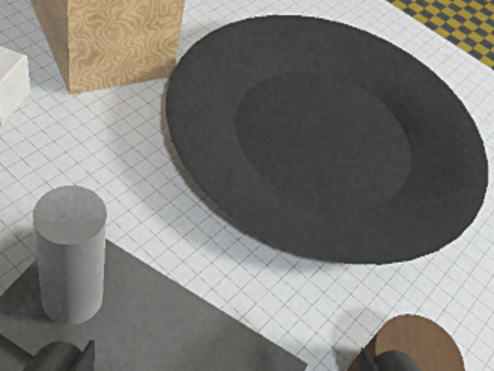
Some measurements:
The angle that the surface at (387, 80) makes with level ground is 20°.
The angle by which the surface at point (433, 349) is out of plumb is 90°.
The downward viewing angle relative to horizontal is 51°.
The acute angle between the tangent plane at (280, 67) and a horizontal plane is 22°.
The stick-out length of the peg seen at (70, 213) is 6 cm.
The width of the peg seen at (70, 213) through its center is 2 cm.
